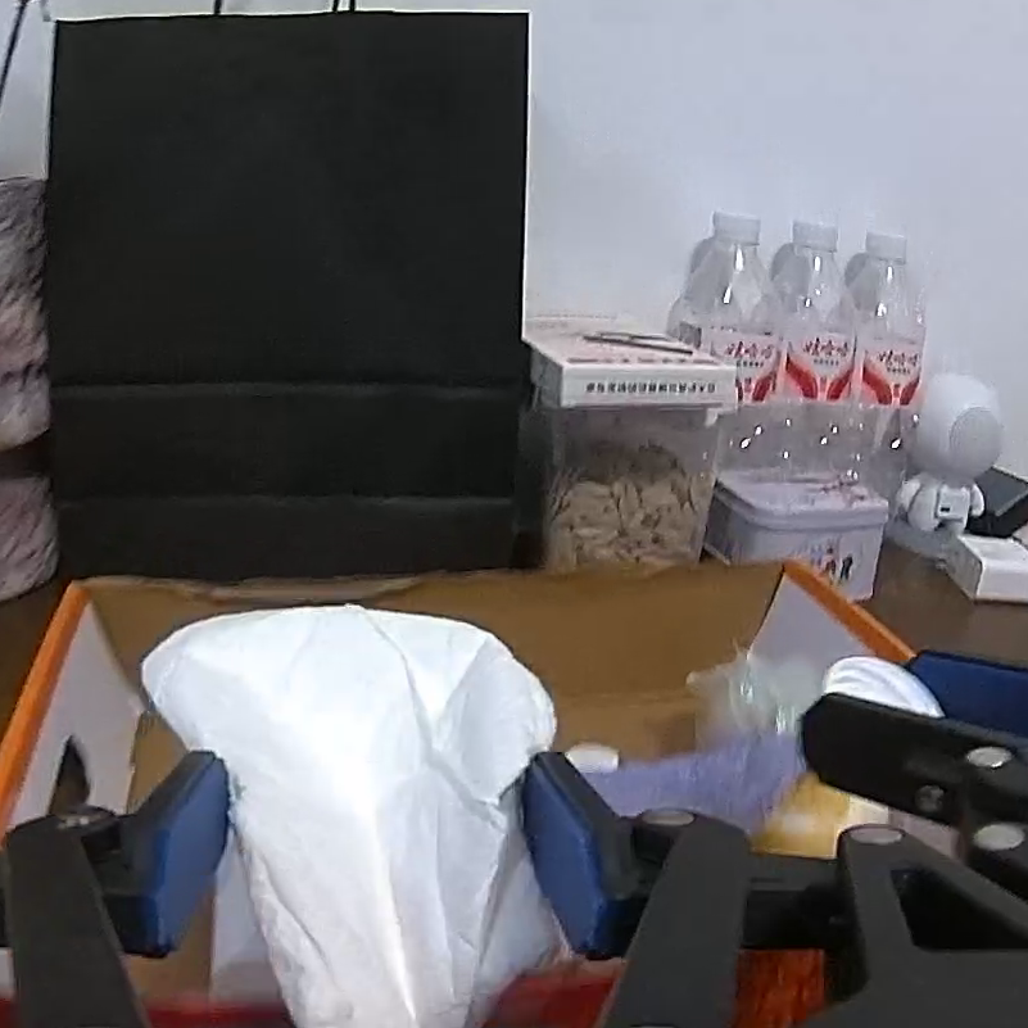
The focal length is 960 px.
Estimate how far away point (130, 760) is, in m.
0.390
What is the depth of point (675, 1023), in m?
0.064
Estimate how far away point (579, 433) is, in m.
0.521
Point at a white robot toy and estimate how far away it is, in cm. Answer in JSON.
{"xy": [954, 445], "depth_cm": 60.4}
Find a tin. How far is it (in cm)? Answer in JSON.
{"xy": [800, 529], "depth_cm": 53.4}
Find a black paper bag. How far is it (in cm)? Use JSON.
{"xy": [293, 291], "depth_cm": 49.0}
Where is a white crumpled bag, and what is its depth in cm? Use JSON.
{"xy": [376, 753], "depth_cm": 15.0}
